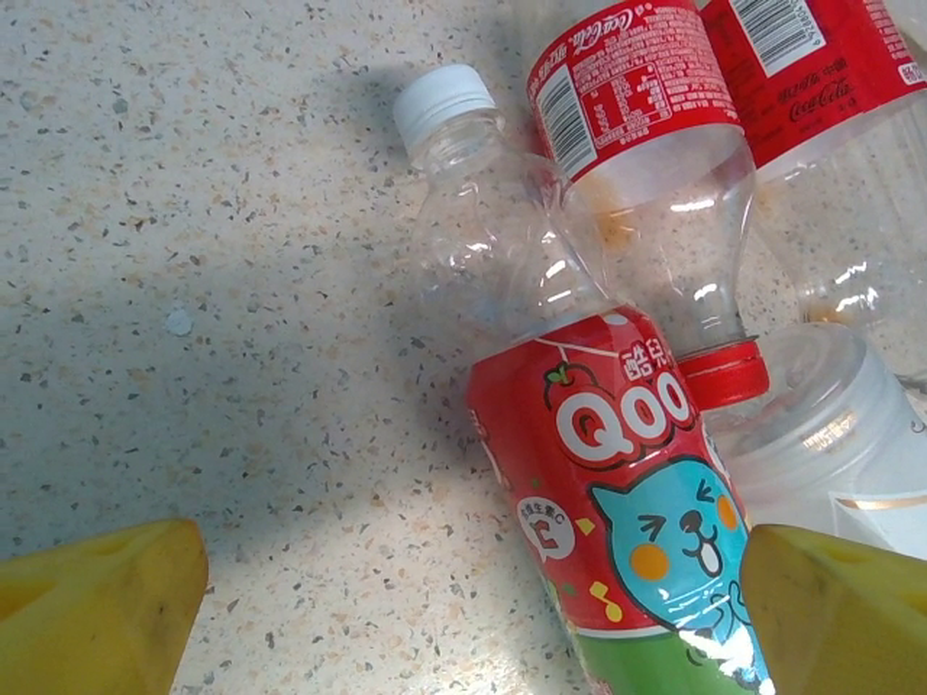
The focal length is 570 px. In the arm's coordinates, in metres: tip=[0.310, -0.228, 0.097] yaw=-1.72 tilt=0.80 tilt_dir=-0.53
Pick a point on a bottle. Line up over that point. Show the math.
Bottle: at (610, 471)
Spot straight below the gripper: (372, 527)
Offset right in the image ≈ 0.046 m
Offset up in the image ≈ 0.015 m
Image right, in the arm's axes = (cos(yaw), sin(yaw)) = (cos(-1.72), sin(-1.72)) = (-0.149, -0.989)
Image up, in the arm's axes = (-sin(yaw), cos(yaw)) = (0.989, -0.149)
Move = offset right × image right + offset up × image up = 0.046 × (-0.149, -0.989) + 0.015 × (0.989, -0.149) = (0.008, -0.048) m
Goal = tip + move = (0.310, -0.228) + (0.008, -0.048) = (0.318, -0.276) m
Distance to move = √(0.008² + (-0.048)²) = 0.049 m
Already lined up (within 0.02 m)? 0.049 ≥ 0.02, so no
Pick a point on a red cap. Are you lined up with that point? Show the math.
Red cap: at (729, 375)
Spot straight below the gripper: (372, 527)
Offset right in the image ≈ 0.098 m
Offset up in the image ≈ 0.045 m
Image right, in the arm's axes = (cos(yaw), sin(yaw)) = (cos(-1.72), sin(-1.72)) = (-0.149, -0.989)
Image up, in the arm's axes = (-sin(yaw), cos(yaw)) = (0.989, -0.149)
Move = offset right × image right + offset up × image up = 0.098 × (-0.149, -0.989) + 0.045 × (0.989, -0.149) = (0.030, -0.104) m
Goal = tip + move = (0.310, -0.228) + (0.030, -0.104) = (0.340, -0.332) m
Distance to move = √(0.030² + (-0.104)²) = 0.108 m
Lined up (within 0.02 m)? 0.108 ≥ 0.02, so no
